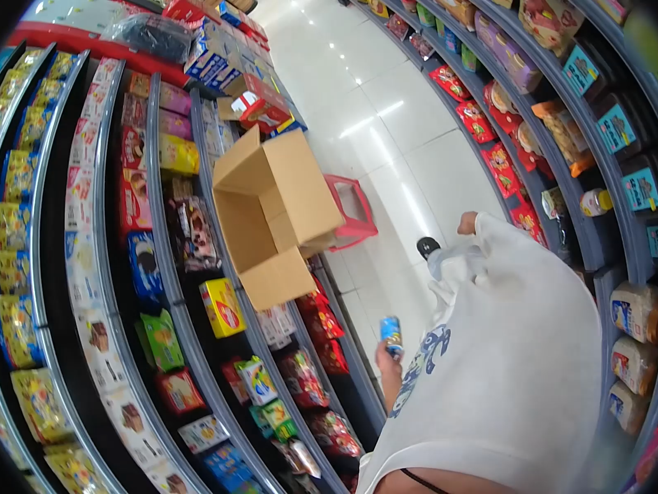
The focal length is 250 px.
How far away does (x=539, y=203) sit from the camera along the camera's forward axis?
69.4 cm

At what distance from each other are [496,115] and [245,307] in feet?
4.064

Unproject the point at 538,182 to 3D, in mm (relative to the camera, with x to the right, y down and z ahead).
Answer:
(792, -245, 695)

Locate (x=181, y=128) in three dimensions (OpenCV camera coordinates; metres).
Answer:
(-0.772, -0.610, 1.049)

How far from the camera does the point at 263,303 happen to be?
88.8 centimetres

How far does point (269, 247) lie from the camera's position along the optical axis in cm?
116.5

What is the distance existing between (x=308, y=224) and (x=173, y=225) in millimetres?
561

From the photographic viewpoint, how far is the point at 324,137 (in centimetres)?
159.1

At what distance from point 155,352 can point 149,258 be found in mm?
317

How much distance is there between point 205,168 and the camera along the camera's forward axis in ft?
3.455

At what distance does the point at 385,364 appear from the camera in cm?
61.7

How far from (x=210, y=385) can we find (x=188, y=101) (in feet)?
4.775

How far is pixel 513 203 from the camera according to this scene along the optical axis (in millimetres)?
986

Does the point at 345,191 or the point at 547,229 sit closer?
the point at 547,229

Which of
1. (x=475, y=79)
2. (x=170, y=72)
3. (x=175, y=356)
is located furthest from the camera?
(x=170, y=72)

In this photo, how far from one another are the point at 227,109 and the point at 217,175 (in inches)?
27.27

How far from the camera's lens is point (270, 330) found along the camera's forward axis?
1.027 metres

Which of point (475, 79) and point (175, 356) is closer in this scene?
point (175, 356)

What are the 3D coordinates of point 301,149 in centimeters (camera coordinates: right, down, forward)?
(-9.3, -32.6, 79.8)

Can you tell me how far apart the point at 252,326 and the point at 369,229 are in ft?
2.679

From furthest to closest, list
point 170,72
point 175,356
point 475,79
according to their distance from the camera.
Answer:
point 170,72
point 475,79
point 175,356

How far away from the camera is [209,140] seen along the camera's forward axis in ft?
3.972

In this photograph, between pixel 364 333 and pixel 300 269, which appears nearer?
pixel 300 269
